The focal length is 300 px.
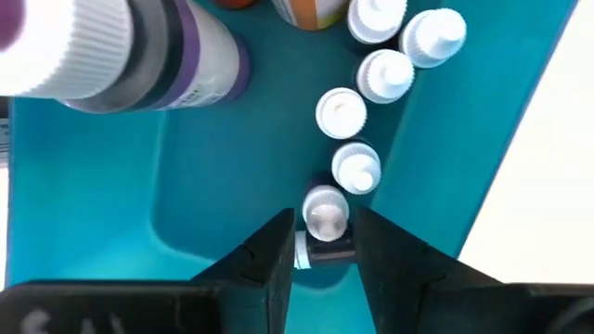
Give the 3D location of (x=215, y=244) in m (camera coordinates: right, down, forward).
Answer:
(-0.045, 0.040, 0.161)

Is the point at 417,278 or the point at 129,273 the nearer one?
the point at 417,278

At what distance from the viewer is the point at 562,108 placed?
0.447 ft

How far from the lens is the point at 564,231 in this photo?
0.148 metres

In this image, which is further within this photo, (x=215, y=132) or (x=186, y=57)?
(x=215, y=132)

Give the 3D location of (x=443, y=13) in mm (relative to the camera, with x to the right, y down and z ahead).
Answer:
(44, -48, 91)

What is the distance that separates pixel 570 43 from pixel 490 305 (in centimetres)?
14.8

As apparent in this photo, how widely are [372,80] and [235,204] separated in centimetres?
9.3

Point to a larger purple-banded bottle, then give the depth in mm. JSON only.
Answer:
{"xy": [139, 51], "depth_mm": 60}

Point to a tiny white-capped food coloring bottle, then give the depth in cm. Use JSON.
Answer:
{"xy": [324, 212], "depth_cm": 11.0}

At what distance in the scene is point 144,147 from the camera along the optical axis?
14.3 cm

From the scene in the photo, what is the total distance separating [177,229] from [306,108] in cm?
9.3

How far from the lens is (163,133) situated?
5.84 inches

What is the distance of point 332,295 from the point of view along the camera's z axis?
162 mm

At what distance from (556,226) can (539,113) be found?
0.058m

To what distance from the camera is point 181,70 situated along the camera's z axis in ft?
0.243

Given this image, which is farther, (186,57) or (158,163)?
(158,163)

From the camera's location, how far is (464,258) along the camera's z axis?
6.13 inches

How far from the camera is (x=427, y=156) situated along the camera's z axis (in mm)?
134
